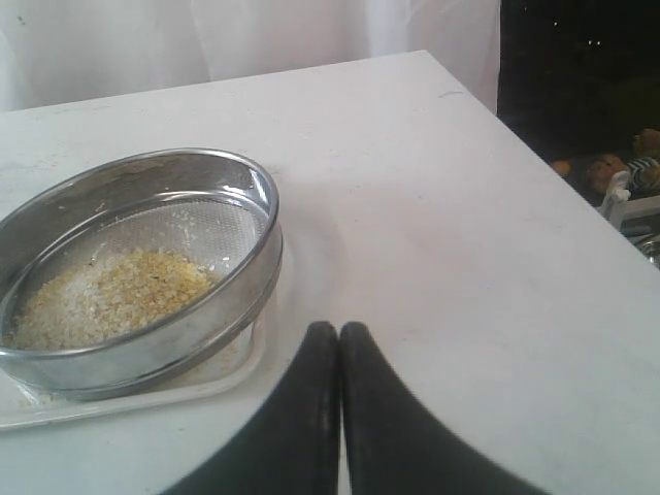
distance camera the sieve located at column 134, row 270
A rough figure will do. 37 cm, roughly.
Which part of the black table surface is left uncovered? The table surface is white, not black.
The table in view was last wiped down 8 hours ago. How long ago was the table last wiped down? 8 hours ago
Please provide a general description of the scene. A round metal sieve holding pale yellow and whitish grains rests on a flat, light-coloured base at the left of a white table. Most of the remaining tabletop is empty, and dark gripper fingers extend into view from the bottom edge. Pale sheeting hangs behind the table, and a darker area with assorted objects is visible at the upper right.
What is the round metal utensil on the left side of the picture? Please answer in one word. Sieve
